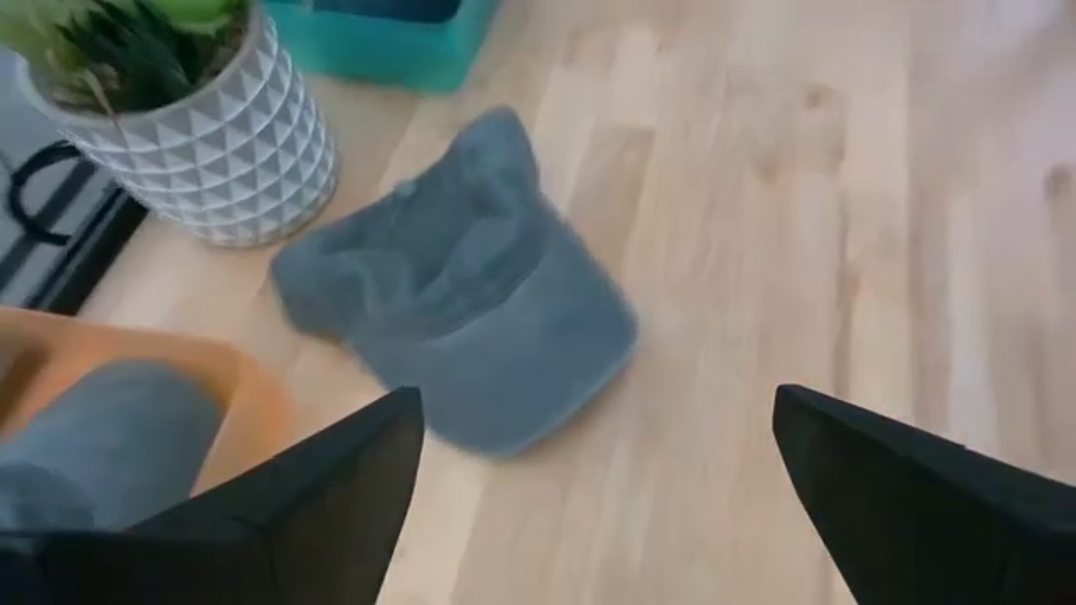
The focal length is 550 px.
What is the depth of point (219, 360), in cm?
29.4
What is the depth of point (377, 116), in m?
0.432
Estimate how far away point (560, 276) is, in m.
0.324
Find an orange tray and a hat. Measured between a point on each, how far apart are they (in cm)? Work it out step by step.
Orange tray: at (64, 345), depth: about 33.0 cm
Hat: at (449, 279), depth: about 30.4 cm
Gap across the image: about 24.4 cm
Depth gap = 33.0 - 30.4 = 2.6 cm
Distance = sqrt(gap across the image^2 + depth gap^2) = sqrt(24.4^2 + 2.6^2) = 24.5 cm
